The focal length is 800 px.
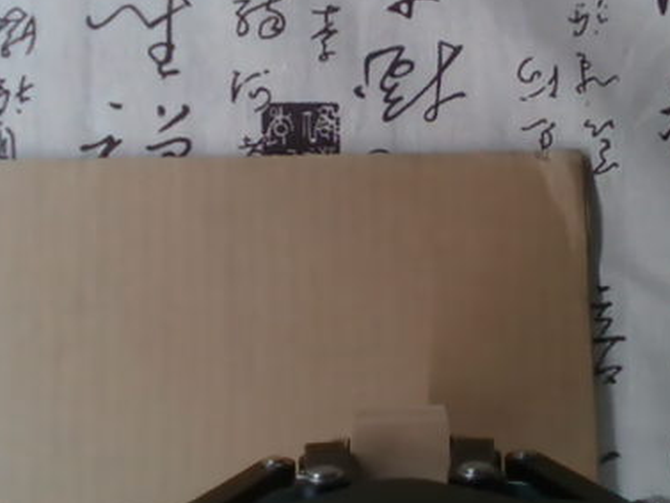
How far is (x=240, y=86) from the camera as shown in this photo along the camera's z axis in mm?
314

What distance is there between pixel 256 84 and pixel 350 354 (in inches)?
4.33

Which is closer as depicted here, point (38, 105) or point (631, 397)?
point (631, 397)

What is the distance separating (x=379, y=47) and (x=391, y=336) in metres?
0.112

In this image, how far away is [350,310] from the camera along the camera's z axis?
30.2 centimetres

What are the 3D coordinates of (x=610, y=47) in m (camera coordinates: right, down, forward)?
(0.107, -0.079, 0.302)

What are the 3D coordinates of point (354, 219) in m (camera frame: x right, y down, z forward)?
(0.007, -0.012, 0.304)

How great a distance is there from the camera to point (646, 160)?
297 millimetres

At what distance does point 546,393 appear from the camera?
0.966 ft

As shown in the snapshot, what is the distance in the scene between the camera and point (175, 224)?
30.9cm

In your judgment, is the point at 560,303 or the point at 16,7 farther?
the point at 16,7

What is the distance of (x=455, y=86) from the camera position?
30.7cm

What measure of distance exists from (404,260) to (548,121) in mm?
77

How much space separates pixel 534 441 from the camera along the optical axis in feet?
0.965

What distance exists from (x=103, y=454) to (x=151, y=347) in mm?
42

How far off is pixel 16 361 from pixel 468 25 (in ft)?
0.692

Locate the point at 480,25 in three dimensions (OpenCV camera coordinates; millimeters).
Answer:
(56, -87, 305)

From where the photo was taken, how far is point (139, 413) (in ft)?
1.007

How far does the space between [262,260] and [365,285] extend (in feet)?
0.131

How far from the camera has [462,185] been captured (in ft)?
0.988
